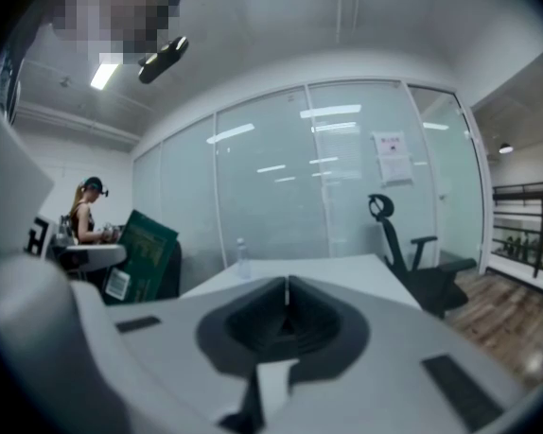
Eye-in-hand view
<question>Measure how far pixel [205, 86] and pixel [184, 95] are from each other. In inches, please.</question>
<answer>18.8 inches.</answer>
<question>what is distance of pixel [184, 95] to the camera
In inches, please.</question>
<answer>68.1 inches.</answer>
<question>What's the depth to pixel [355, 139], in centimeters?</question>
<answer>102.3 centimeters.</answer>
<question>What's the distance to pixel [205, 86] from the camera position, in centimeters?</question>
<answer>157.3 centimeters.</answer>
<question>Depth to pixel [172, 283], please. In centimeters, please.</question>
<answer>74.4 centimeters.</answer>
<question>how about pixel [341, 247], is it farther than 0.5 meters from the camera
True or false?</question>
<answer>True.</answer>
